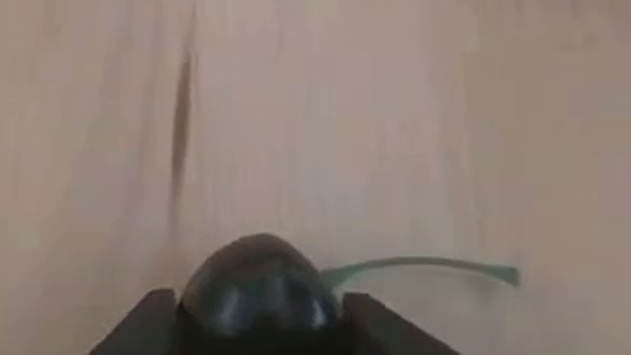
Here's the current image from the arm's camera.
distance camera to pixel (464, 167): 0.109 m
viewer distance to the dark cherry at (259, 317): 0.089 m
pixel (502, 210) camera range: 0.109 m
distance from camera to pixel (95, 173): 0.101 m
